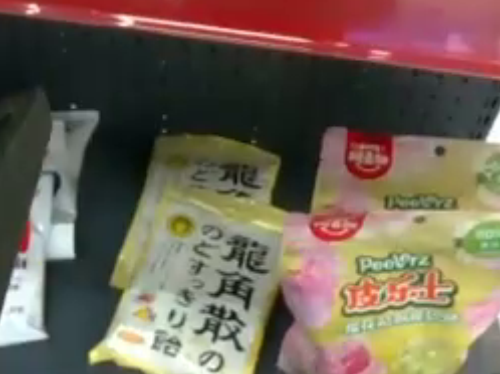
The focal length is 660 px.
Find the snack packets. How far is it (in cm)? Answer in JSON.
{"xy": [209, 264], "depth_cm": 60.5}
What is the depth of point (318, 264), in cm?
45.9
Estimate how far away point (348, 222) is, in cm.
44.2
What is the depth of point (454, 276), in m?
0.47
